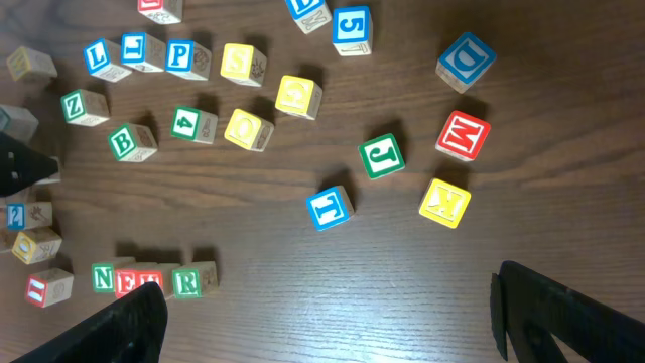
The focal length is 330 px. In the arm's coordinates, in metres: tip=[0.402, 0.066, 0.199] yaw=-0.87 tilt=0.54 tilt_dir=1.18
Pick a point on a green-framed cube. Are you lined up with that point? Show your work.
Green-framed cube: pixel (384, 161)
Going straight down, the gripper lands at: (381, 229)
Offset right in the image ≈ 0.006 m
Offset up in the image ≈ 0.057 m
Image right, in the arm's axes = (cos(yaw), sin(yaw)) = (cos(-0.87), sin(-0.87)) = (0.645, -0.764)
Image up, in the arm's axes = (-sin(yaw), cos(yaw)) = (0.764, 0.645)
Move = offset right × image right + offset up × image up = 0.006 × (0.645, -0.764) + 0.057 × (0.764, 0.645) = (0.047, 0.032) m
Goal = tip + move = (0.402, 0.066) + (0.047, 0.032) = (0.449, 0.098) m
Distance to move = √(0.047² + 0.032²) = 0.057 m
Lined up (within 0.02 m)? 0.057 ≥ 0.02, so no
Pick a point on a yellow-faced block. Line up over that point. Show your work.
Yellow-faced block: pixel (446, 198)
Going straight down, the gripper lands at: (381, 229)
Offset right in the image ≈ 0.053 m
Offset up in the image ≈ 0.029 m
Image right, in the arm's axes = (cos(yaw), sin(yaw)) = (cos(-0.87), sin(-0.87)) = (0.645, -0.764)
Image up, in the arm's axes = (-sin(yaw), cos(yaw)) = (0.764, 0.645)
Move = offset right × image right + offset up × image up = 0.053 × (0.645, -0.764) + 0.029 × (0.764, 0.645) = (0.056, -0.022) m
Goal = tip + move = (0.402, 0.066) + (0.056, -0.022) = (0.458, 0.044) m
Distance to move = √(0.056² + (-0.022)²) = 0.060 m
Lined up to begin with (within 0.02 m)? 0.060 ≥ 0.02, so no
